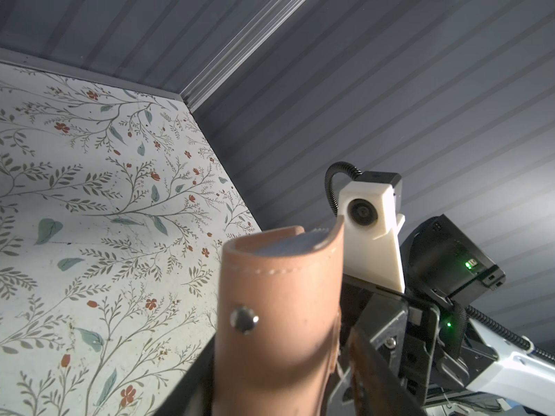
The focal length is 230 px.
Comparing how far point x=325, y=92 and point x=95, y=124 are from the camera, the farther is point x=325, y=92.
Point x=110, y=186 and point x=445, y=22 differ in depth, and the closer of them is point x=110, y=186.
Measured point to point, point x=203, y=306 and point x=110, y=186 are 21.2 cm apart.
Between point x=519, y=194 and point x=203, y=306, the greater distance from the camera belongs to point x=519, y=194.
In camera coordinates, point x=541, y=363 has a depth of 23.5 cm.
